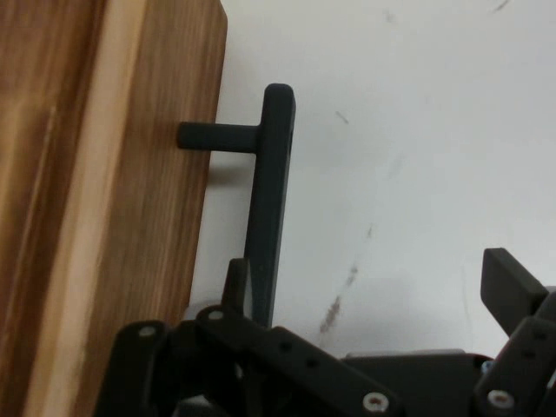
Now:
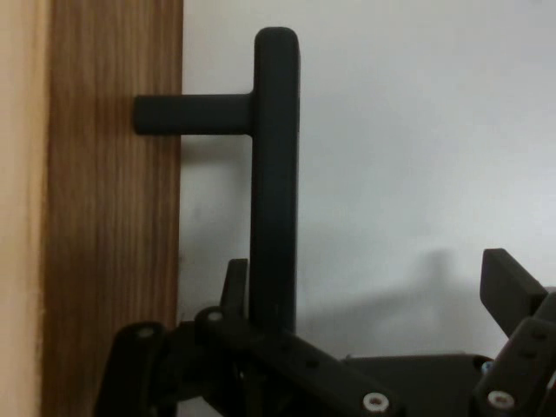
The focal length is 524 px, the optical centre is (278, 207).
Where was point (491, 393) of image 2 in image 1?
on the gripper
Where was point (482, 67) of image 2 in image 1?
out of view
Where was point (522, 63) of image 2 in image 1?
out of view
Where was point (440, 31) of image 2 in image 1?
out of view
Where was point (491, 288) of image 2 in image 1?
on the gripper
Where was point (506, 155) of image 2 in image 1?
out of view
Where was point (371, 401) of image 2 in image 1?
on the gripper
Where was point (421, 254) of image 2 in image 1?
out of view
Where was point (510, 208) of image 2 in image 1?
out of view
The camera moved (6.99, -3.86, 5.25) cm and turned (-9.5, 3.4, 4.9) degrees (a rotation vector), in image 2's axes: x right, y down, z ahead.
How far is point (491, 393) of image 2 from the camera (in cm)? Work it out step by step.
Same point in image 1: it moves with the camera, so can't triangulate
Depth ≈ 9.4 cm
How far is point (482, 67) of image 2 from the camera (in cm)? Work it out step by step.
Same point in image 1: out of view, so can't triangulate
Depth ≈ 22.8 cm
